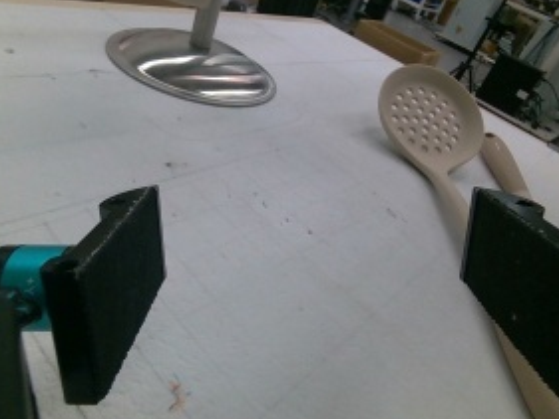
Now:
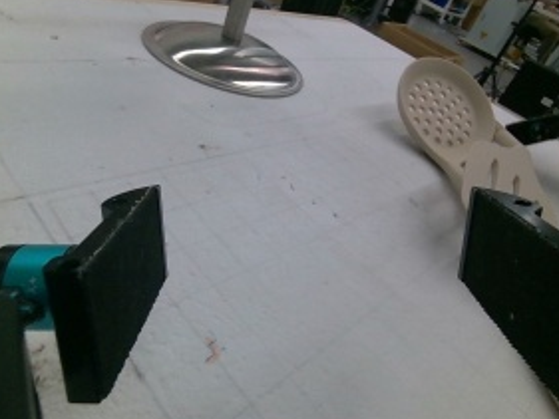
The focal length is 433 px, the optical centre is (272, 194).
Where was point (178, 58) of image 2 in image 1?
[144, 69]
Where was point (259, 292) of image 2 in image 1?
[229, 325]
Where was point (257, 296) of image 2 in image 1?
[226, 330]
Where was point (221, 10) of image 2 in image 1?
[190, 16]
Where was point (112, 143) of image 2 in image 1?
[70, 166]
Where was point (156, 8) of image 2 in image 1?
[122, 16]
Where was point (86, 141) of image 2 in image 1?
[41, 166]
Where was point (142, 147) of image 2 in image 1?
[103, 169]
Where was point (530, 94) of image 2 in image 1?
[506, 87]
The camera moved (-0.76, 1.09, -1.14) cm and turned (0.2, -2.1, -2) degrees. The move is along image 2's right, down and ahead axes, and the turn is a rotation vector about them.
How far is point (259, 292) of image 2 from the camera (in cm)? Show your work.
Match in image 1: (229, 325)
Lens distortion: small
Without the rotation = (229, 325) rotated by (-0.2, 2.1, 2) degrees = (240, 325)
Parallax in y = 325 - 292 = 33 px
Pixels from centre = 325 - 194 = 131 px
Depth = (focal length * move down - pixels from centre * move ahead) / parallax = (433 * 1.09 - 131 * (-1.14)) / 33 = (471.97 - (-149.34)) / 33 = 621.31 / 33 = 18.8 cm
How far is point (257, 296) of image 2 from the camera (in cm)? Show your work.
Match in image 1: (226, 330)
Lens distortion: small
Without the rotation = (226, 330) rotated by (-0.2, 2.1, 2) degrees = (237, 330)
Parallax in y = 330 - 296 = 34 px
Pixels from centre = 330 - 194 = 136 px
Depth = (focal length * move down - pixels from centre * move ahead) / parallax = (433 * 1.09 - 136 * (-1.14)) / 34 = (471.97 - (-155.04)) / 34 = 627.01 / 34 = 18.4 cm
